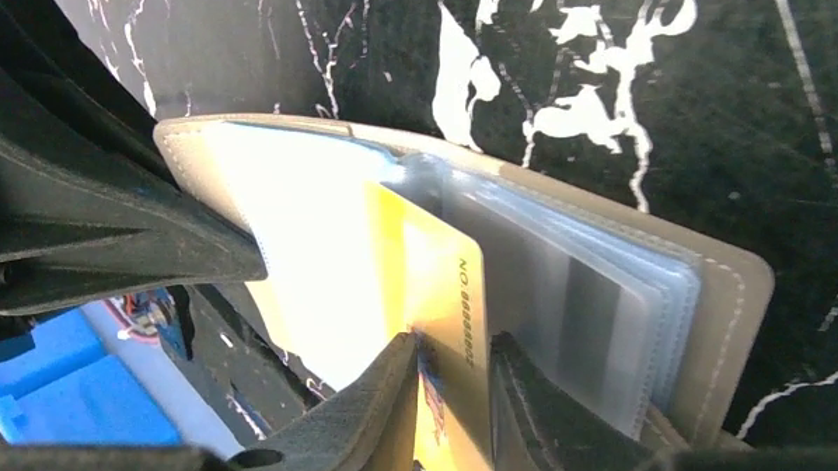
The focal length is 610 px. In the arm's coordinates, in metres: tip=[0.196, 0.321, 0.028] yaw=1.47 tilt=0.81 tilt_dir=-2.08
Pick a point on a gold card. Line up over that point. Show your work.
Gold card: at (428, 258)
Going straight down, the gripper lands at: (452, 343)
Offset right in the image ≈ -0.003 m
Offset up in the image ≈ 0.026 m
Image right, in the arm's axes = (cos(yaw), sin(yaw)) = (cos(1.47), sin(1.47)) = (0.101, 0.995)
Image up, in the arm's axes = (-sin(yaw), cos(yaw)) = (-0.995, 0.101)
Move = offset right * image right + offset up * image up = -0.003 * (0.101, 0.995) + 0.026 * (-0.995, 0.101) = (-0.026, 0.000) m
Goal = tip + move = (0.196, 0.321) + (-0.026, 0.000) = (0.170, 0.321) m
Length of the move = sqrt((-0.026)^2 + 0.000^2) = 0.026 m
Lined up to begin with (within 0.02 m)? 0.026 >= 0.02, so no
